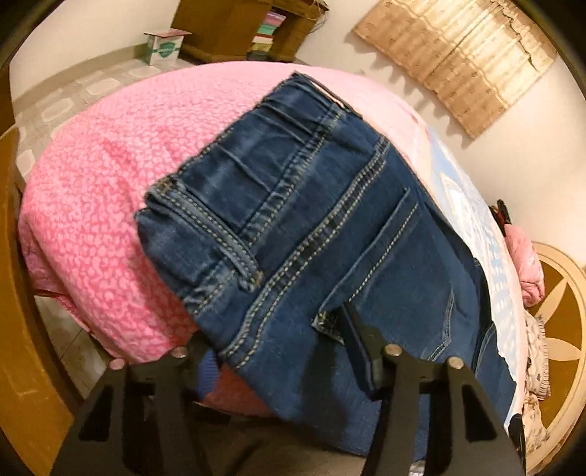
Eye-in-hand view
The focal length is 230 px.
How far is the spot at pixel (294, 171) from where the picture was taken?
0.11 m
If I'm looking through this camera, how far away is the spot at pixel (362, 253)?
0.12 m
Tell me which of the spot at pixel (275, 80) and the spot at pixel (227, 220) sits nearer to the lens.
The spot at pixel (227, 220)
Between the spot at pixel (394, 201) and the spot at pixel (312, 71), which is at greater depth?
The spot at pixel (312, 71)
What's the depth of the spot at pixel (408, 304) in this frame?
0.13 m
